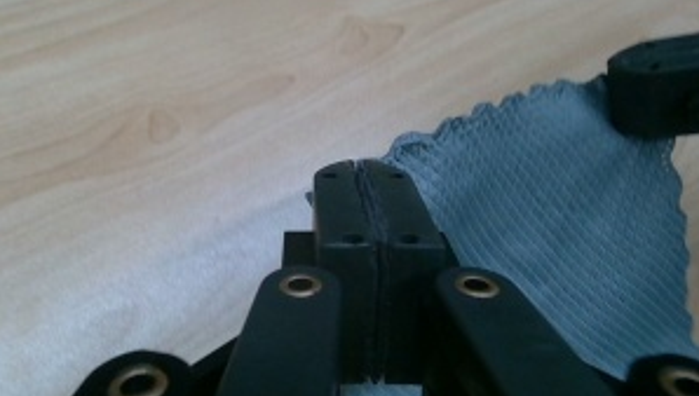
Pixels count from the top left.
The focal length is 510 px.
<question>Between the spot at pixel [280, 26] and the spot at pixel [589, 268], what's closest to the camera?</question>
<answer>The spot at pixel [589, 268]</answer>
<question>Between the spot at pixel [641, 59] and the spot at pixel [233, 212], what's closest to the camera?</question>
<answer>The spot at pixel [641, 59]</answer>
<question>Between the spot at pixel [43, 111] and the spot at pixel [430, 272], what's closest to the camera?</question>
<answer>The spot at pixel [430, 272]</answer>
<question>Determine whether the spot at pixel [245, 233] is positioned at a distance of less than 3 in from the camera. Yes or no?</question>
<answer>No</answer>
<question>Could you work out the distance between the spot at pixel [280, 26] and the spot at pixel [245, 233]? Roughly is fine.</question>
<answer>4 in</answer>
